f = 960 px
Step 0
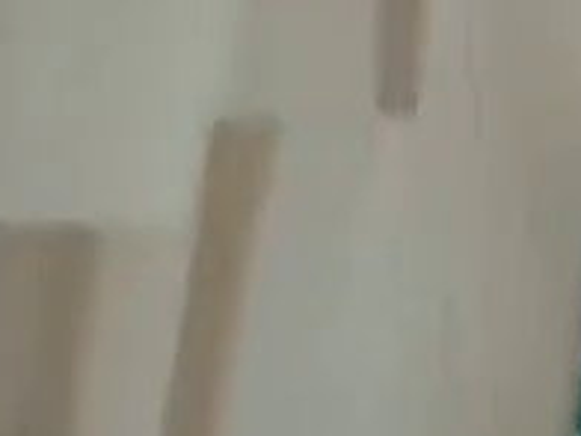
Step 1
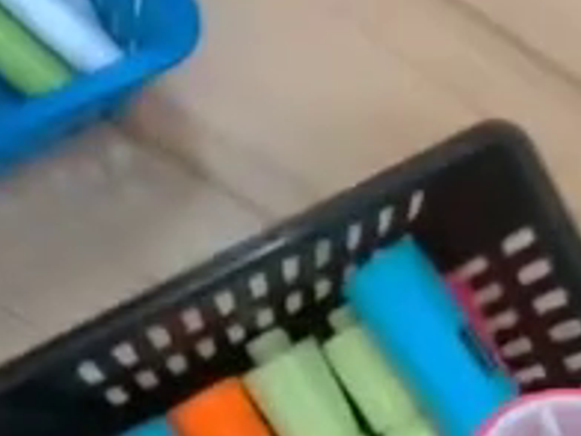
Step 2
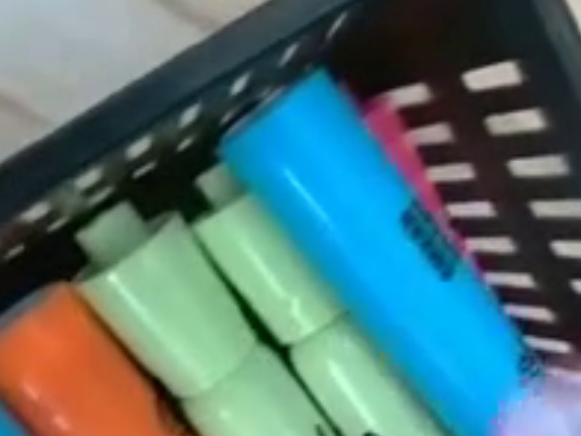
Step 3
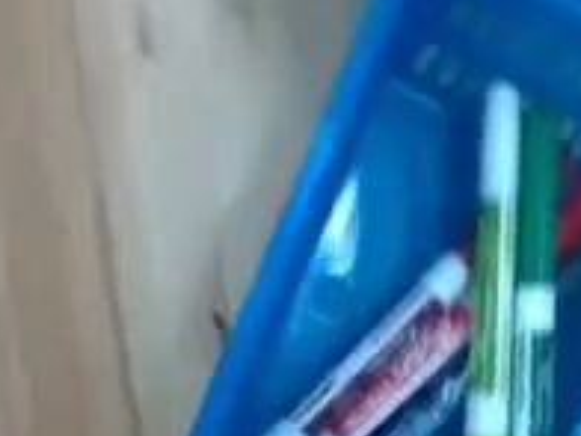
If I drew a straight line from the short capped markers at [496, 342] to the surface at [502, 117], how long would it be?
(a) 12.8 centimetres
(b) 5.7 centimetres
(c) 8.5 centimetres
(b)

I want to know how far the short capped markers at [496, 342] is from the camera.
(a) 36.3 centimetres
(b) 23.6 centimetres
(b)

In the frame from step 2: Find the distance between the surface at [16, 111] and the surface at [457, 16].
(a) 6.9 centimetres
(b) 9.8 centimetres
(a)

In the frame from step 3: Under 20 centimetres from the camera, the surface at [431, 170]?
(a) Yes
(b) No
(b)

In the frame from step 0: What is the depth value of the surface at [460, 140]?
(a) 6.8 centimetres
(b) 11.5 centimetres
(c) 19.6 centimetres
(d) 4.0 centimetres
(c)

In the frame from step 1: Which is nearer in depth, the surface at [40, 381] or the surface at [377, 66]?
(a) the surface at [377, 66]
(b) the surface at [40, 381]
(b)

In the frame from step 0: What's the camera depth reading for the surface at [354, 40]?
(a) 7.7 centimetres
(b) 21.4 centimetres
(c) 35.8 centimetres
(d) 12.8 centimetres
(b)

